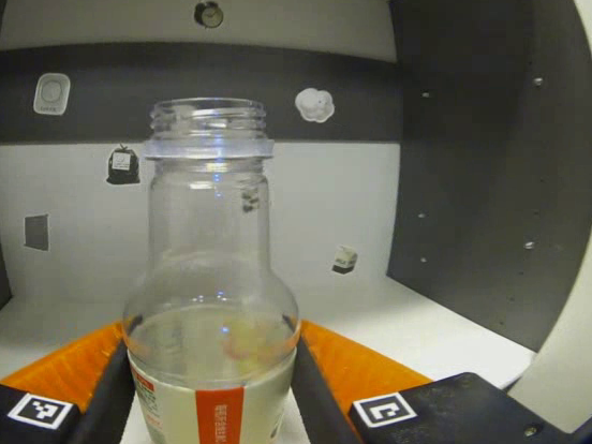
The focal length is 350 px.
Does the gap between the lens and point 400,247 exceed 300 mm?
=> Yes.
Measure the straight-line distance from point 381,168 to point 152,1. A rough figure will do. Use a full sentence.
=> Measured in 3D, the distance from point 381,168 to point 152,1 is 338 mm.
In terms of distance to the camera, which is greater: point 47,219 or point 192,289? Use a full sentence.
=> Between point 192,289 and point 47,219, the one that lies farther from the camera is point 47,219.
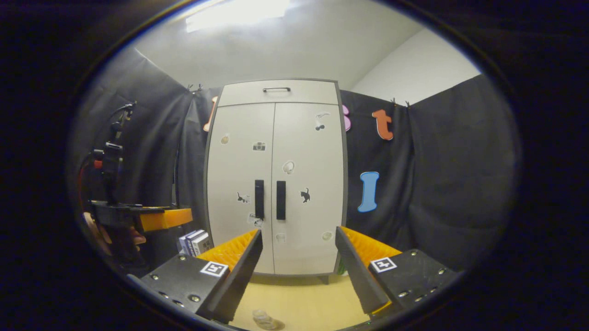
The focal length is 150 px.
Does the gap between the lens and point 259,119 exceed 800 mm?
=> No.
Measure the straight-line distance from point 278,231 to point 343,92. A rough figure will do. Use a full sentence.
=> Measured in 3D, the distance from point 278,231 to point 343,92 is 1115 mm.
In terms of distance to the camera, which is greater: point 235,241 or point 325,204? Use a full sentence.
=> Between point 325,204 and point 235,241, the one that lies farther from the camera is point 325,204.
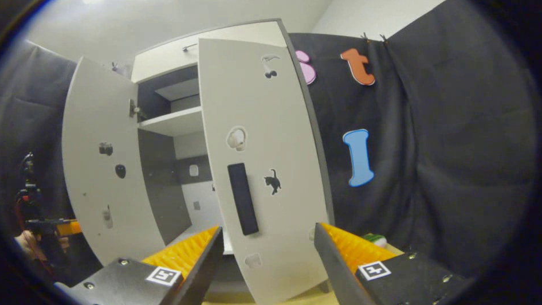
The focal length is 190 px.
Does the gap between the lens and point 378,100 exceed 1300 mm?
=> No.
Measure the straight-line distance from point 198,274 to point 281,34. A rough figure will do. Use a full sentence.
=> Measured in 3D, the distance from point 198,274 to point 281,34 is 630 mm.
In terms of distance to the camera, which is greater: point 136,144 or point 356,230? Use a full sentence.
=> Between point 356,230 and point 136,144, the one that lies farther from the camera is point 356,230.
